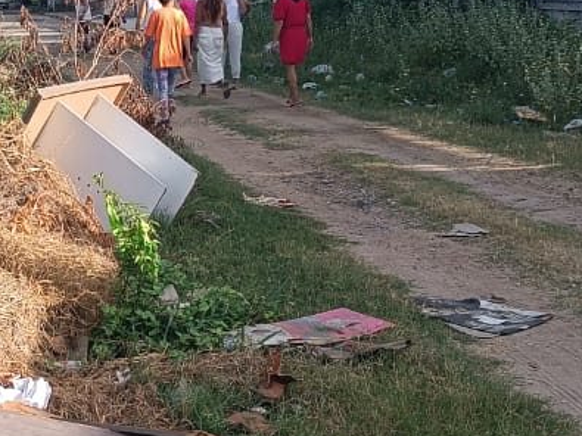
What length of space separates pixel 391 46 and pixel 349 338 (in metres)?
12.2

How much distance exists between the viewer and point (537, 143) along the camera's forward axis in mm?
11888

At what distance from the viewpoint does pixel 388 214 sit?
8968 mm

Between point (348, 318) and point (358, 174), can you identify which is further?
point (358, 174)

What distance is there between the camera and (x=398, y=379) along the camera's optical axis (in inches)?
208

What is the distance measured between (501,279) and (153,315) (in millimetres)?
2278

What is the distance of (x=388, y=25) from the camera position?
1906 cm

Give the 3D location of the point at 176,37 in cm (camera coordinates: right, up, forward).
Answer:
(-120, 188, 1263)

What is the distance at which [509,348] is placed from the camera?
5890 millimetres

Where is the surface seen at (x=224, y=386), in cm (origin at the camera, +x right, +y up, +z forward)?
(-28, -72, 513)

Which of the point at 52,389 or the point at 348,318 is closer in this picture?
the point at 52,389

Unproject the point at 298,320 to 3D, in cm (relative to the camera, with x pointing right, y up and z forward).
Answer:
(3, -50, 601)

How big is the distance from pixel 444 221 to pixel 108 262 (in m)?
3.07

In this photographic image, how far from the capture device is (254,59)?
20.4 meters

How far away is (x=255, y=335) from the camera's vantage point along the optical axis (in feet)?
18.9

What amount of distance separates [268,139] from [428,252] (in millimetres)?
5122

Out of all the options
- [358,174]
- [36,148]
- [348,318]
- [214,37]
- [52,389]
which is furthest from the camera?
[214,37]

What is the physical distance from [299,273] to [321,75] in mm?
11070

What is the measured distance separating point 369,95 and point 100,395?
37.2 feet

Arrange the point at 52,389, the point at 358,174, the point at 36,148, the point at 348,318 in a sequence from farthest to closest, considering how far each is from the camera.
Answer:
the point at 358,174
the point at 36,148
the point at 348,318
the point at 52,389

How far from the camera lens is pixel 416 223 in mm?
8660

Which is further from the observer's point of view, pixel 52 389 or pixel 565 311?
pixel 565 311

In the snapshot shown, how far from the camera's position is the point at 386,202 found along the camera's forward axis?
30.7 feet
